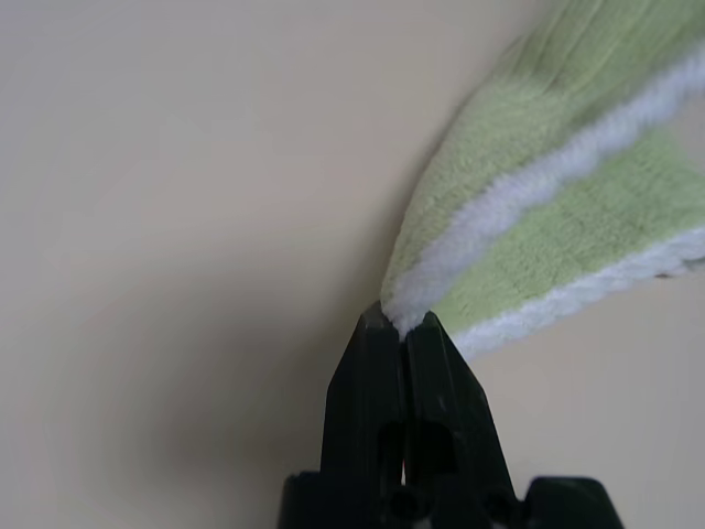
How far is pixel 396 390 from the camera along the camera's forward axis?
84 millimetres

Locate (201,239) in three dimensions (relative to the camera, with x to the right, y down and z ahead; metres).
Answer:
(-0.057, -0.012, 0.163)

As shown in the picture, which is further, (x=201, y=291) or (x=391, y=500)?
(x=201, y=291)

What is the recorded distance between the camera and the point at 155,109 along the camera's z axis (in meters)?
0.189

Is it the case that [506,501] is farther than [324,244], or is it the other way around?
[324,244]

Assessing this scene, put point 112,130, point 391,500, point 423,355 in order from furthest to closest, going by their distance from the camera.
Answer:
point 112,130
point 423,355
point 391,500

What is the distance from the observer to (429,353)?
0.094m

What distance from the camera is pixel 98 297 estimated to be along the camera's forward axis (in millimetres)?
149

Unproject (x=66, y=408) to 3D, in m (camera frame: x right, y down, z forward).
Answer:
(-0.087, 0.042, 0.132)

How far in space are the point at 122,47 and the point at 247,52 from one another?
58 mm

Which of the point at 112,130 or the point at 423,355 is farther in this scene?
the point at 112,130

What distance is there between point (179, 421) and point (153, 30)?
188 mm

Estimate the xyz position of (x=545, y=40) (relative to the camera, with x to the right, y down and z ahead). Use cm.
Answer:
(8.1, -9.7, 18.1)

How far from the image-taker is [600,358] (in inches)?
6.11

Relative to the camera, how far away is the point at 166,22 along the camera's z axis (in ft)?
0.709

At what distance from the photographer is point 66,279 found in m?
0.150

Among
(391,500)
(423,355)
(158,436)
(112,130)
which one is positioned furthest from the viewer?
(112,130)

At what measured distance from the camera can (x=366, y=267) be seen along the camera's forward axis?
0.166 m

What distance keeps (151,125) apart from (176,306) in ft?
0.284

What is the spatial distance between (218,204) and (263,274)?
36 millimetres

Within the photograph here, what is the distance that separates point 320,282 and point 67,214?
0.098 m

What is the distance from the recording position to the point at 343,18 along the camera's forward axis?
9.23 inches
